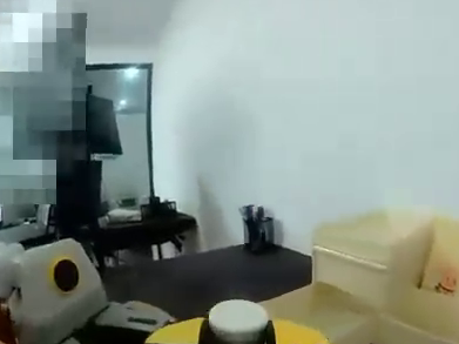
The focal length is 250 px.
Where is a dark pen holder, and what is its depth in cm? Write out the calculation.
Position in the image: (256, 228)
Edge pixels: (244, 230), (273, 226)
Size in the image = √((273 - 244)² + (230 - 226)²) = 29 px
True size ≈ 9.0 cm
Distance from the camera = focal length × true size / size in the image = 250 × 9.0 / 29 = 77.6 cm
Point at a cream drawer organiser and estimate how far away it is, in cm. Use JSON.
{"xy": [420, 265], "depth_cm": 29.5}
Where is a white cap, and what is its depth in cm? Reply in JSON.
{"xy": [238, 338], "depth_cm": 9.6}
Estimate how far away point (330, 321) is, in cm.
26.6
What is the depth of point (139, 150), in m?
2.38
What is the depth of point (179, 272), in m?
0.59
